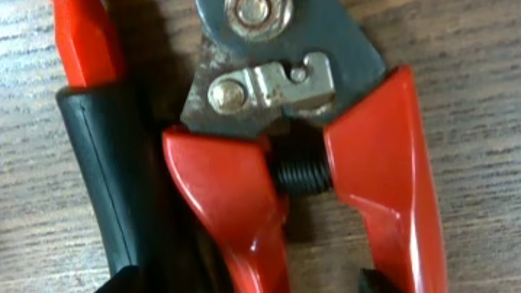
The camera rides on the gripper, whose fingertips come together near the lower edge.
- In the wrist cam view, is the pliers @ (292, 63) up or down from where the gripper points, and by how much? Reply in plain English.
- Offset is 4.4 centimeters up.
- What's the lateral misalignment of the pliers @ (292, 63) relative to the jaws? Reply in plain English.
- Approximately 0.8 centimeters right.
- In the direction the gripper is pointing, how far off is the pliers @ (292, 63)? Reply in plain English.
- 1.1 centimeters more.
